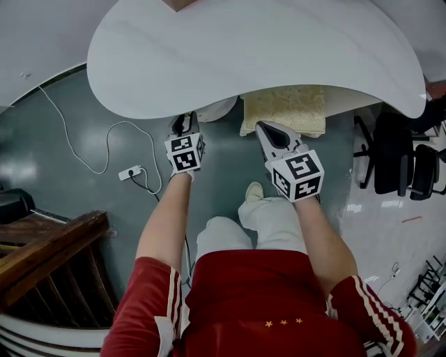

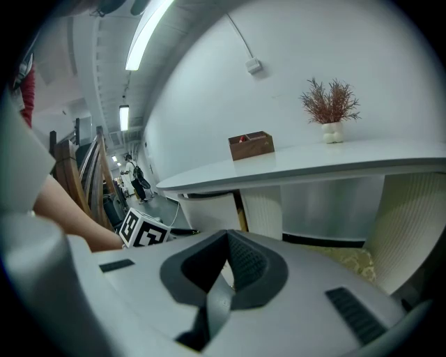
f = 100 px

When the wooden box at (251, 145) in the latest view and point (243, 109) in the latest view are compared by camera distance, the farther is point (243, 109) in the latest view.
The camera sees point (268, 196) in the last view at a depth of 31 centimeters.
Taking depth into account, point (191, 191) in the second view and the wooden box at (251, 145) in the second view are 34 centimeters apart.
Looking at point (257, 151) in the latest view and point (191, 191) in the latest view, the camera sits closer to point (191, 191) in the latest view.
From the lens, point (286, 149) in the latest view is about 46 centimeters away.
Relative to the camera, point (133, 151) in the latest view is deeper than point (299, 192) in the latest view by 364 centimeters.
